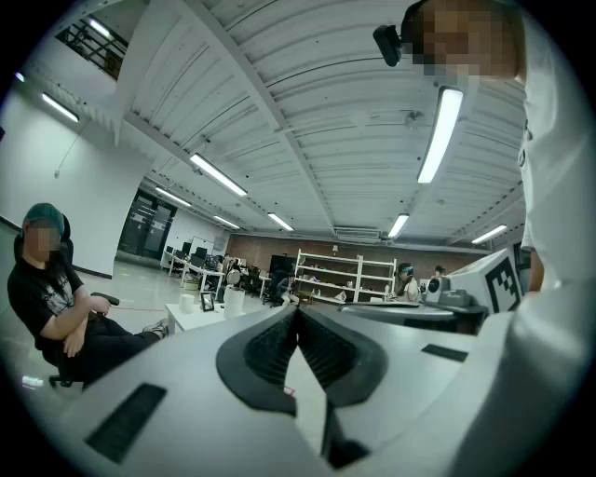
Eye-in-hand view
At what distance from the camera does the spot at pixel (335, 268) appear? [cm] 461.9 centimetres
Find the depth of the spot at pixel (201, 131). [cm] 159.7 centimetres
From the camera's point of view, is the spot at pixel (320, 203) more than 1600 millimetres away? Yes
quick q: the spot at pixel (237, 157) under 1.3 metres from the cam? No
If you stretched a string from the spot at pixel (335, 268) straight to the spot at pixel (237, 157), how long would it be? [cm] 419.0 centimetres
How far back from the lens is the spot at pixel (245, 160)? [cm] 223.7 centimetres
